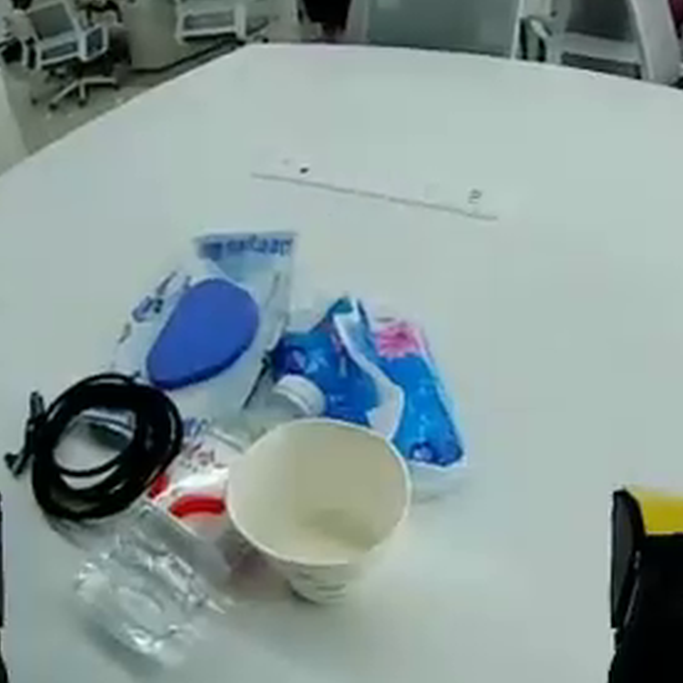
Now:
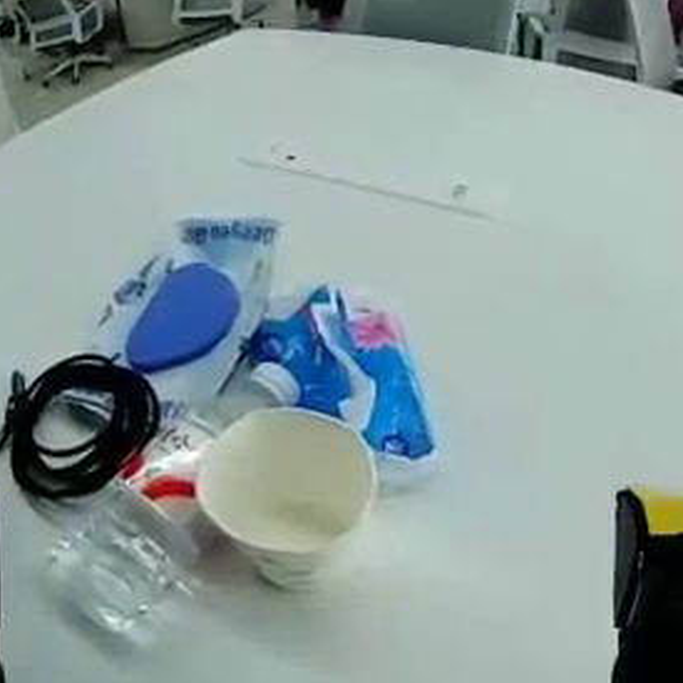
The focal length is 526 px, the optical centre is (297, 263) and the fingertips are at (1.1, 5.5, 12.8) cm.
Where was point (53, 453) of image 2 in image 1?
[75, 473]
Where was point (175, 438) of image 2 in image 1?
[200, 454]
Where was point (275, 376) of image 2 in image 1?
[300, 388]
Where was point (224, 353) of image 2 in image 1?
[247, 367]
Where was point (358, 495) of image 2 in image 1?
[393, 505]
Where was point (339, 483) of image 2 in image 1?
[370, 492]
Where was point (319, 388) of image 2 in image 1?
[345, 399]
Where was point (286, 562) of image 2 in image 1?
[319, 576]
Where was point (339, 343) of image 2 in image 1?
[363, 353]
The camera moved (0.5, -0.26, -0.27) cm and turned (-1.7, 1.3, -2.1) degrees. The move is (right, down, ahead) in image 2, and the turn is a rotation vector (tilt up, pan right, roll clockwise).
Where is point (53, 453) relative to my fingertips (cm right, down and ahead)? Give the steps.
Match in image 1: (75, 473)
Lens distortion: too large to triangulate
Estimated depth ≈ 30.0 cm
Right of the camera ≈ -15.9 cm
Down from the camera ≈ 12.4 cm
Offset = (right, down, depth) - fingertips = (-15.9, 12.4, 30.0) - (1.1, 5.5, 12.8) = (-17.0, 6.9, 17.2) cm
Between the fingers? no
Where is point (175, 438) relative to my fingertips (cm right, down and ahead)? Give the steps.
Match in image 1: (200, 454)
Lens distortion: small
Without the rotation = (200, 454) rotated by (1.7, -1.3, 2.1) degrees = (182, 433)
Parallax in x = 182 - 175 = 7 px, too small to triangulate
Estimated depth ≈ 26.3 cm
Right of the camera ≈ -6.5 cm
Down from the camera ≈ 9.3 cm
Offset = (right, down, depth) - fingertips = (-6.5, 9.3, 26.3) - (1.1, 5.5, 12.8) = (-7.6, 3.8, 13.5) cm
Between the fingers? no
